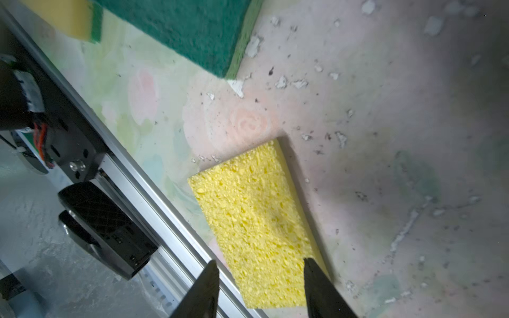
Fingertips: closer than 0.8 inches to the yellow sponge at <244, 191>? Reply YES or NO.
NO.
